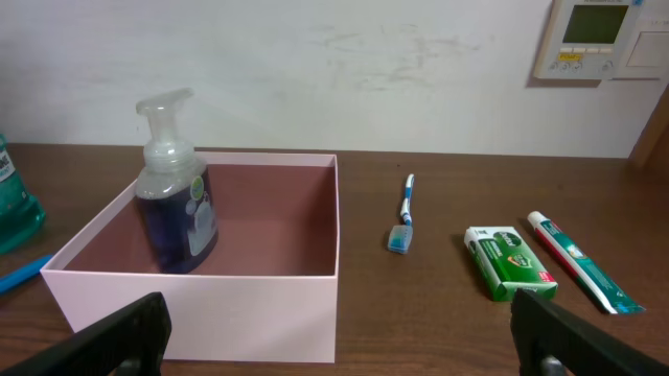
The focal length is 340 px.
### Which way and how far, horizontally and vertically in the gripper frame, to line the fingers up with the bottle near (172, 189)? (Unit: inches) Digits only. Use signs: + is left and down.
6, 2

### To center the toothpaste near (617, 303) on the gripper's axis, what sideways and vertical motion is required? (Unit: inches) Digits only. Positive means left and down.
-10, 6

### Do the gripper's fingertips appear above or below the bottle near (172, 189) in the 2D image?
below

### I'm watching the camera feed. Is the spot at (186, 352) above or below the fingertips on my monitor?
below

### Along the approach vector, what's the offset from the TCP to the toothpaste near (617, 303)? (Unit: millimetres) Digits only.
166

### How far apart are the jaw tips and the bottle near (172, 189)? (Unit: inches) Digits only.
10

